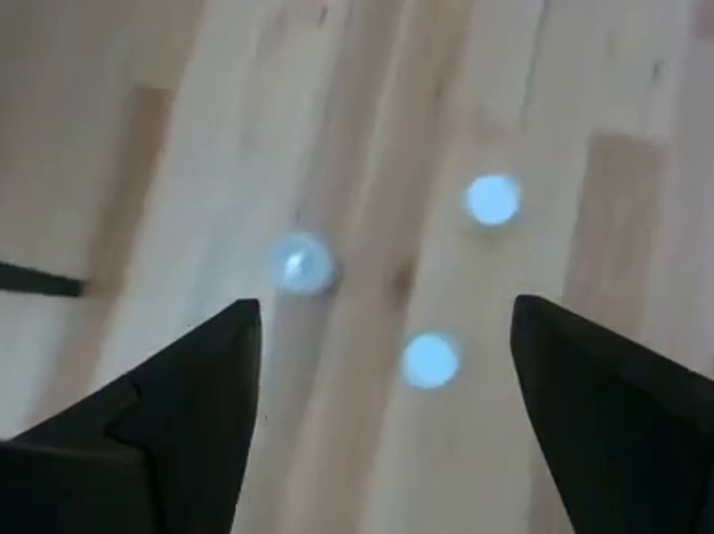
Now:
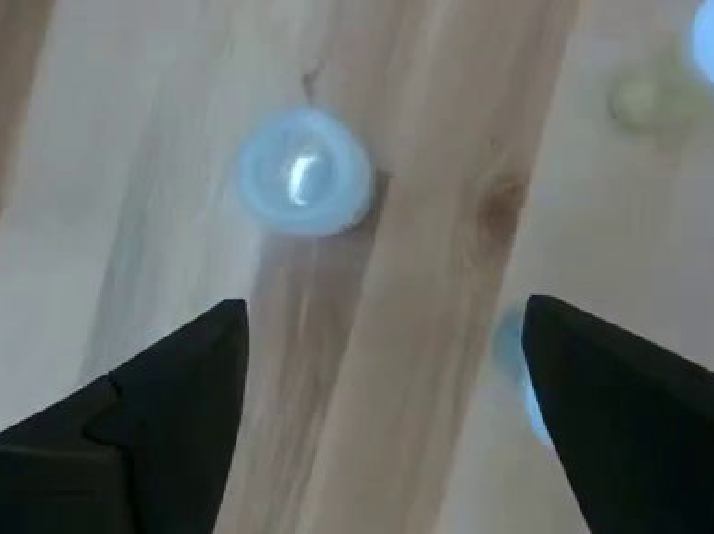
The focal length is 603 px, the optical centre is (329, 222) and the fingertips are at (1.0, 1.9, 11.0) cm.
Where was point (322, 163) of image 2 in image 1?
[307, 256]
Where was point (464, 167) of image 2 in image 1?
[383, 259]
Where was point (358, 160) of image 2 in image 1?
[326, 255]
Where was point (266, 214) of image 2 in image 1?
[281, 281]
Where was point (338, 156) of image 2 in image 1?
[315, 253]
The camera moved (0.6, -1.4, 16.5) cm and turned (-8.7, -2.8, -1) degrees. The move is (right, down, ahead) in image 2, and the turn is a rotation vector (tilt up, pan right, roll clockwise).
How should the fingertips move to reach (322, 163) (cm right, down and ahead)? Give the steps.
Same point in image 1: (307, 256)
Lens distortion: small, but the shift is too small to rely on once the turn is undone
Depth ≈ 13.9 cm
Right of the camera = (x - centre x) · depth / focal length = (322 - 329) · 13.9 / 603 = -0.2 cm
Down from the camera = (y - centre y) · depth / focal length = (163 - 222) · 13.9 / 603 = -1.4 cm
From the fingertips = (right, down, depth) - fingertips = (-0.2, -1.4, 13.9) - (1.0, 1.9, 11.0) = (-1.2, -3.3, 2.9) cm
Would closing now pinch that exact spot? no
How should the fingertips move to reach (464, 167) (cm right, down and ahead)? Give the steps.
Same point in image 1: (383, 259)
Lens distortion: small
Without the rotation = (383, 259) rotated by (8.7, 2.8, 1) degrees = (413, 168)
Shift in x = 413 - 464 = -51 px
Pixels from centre = 413 - 329 = 84 px
Depth = (focal length · move right - pixels from centre · move ahead) / shift = (603 · 0.6 - 84 · 16.5) / (-51) = (361.8 - 1386) / (-51) = -1024.2 / (-51) = 20.1 cm
Right of the camera = (x - centre x) · depth / focal length = (464 - 329) · 20.1 / 603 = 4.5 cm
Down from the camera = (y - centre y) · depth / focal length = (167 - 222) · 20.1 / 603 = -1.8 cm
From the fingertips = (right, down, depth) - fingertips = (4.5, -1.8, 20.1) - (1.0, 1.9, 11.0) = (3.5, -3.7, 9.1) cm
Would closing now pinch that exact spot? no
